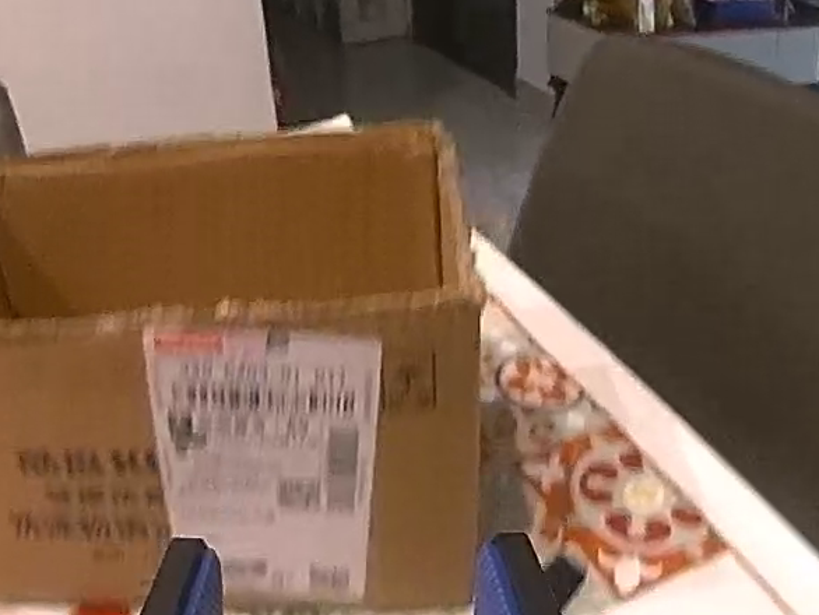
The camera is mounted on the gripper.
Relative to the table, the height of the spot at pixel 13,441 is 10.2cm.
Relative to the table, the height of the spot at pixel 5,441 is 10.2cm.
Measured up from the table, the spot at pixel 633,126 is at 7.3cm.
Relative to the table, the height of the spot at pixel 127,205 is 12.4cm.
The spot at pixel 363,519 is 6.0cm above the table.
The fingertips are 18.1cm off the table.
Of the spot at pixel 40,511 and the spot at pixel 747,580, the spot at pixel 747,580 is lower.
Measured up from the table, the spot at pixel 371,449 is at 9.5cm.
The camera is 28.3cm above the table.
